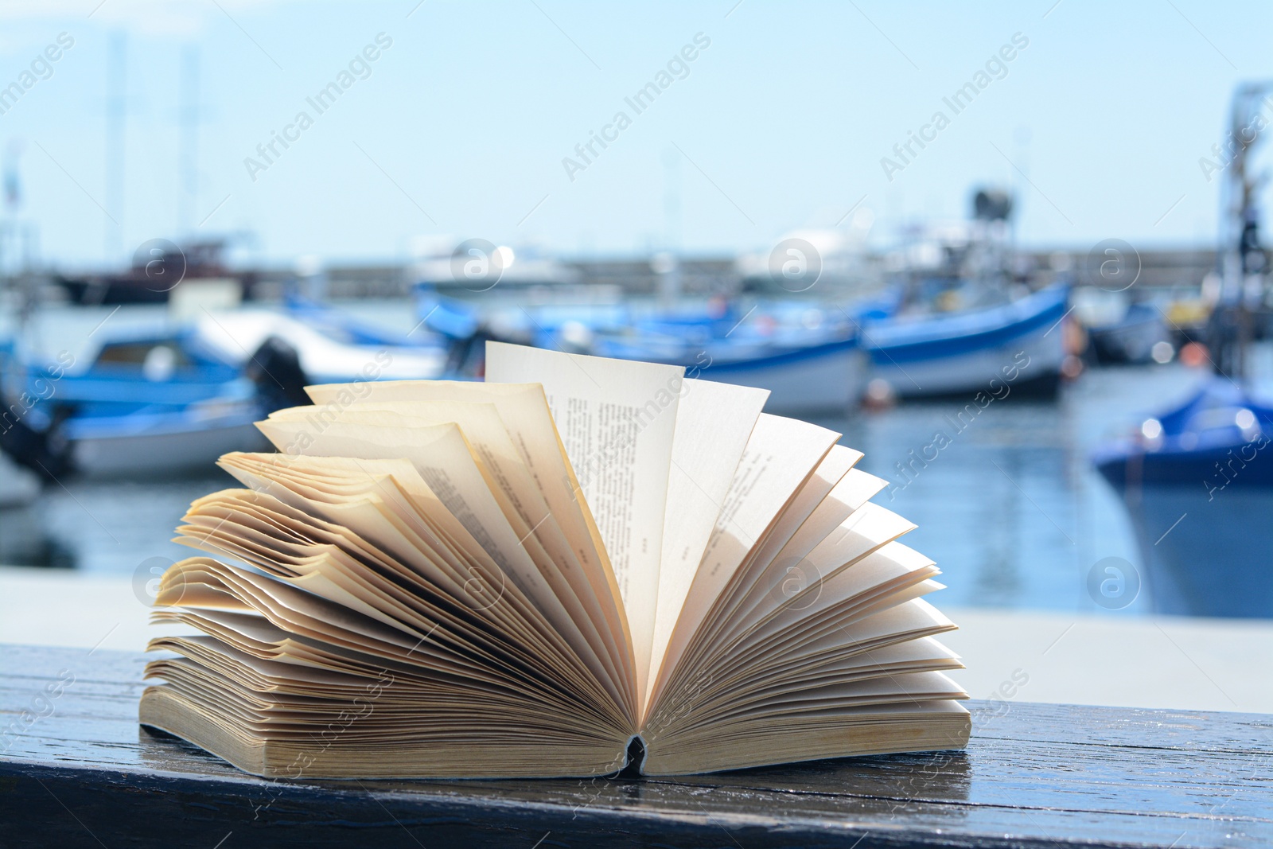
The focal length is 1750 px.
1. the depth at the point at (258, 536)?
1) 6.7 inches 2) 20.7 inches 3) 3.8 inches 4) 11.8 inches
2
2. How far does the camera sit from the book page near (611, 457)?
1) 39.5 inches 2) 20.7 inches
2
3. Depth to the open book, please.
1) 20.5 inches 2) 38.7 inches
1
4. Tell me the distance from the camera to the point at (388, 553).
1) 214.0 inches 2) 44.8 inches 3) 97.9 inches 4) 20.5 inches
4
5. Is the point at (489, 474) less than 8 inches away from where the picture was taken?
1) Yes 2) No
2
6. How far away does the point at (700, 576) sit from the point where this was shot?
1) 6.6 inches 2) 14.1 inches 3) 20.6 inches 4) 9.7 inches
3
